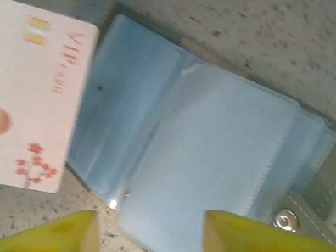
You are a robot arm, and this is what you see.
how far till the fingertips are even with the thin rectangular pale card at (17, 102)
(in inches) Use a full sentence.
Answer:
Ignoring sideways offset, the thin rectangular pale card at (17, 102) is ahead of the fingertips along the tool axis by 2.5 inches.
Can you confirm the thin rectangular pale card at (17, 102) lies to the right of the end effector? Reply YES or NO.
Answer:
NO
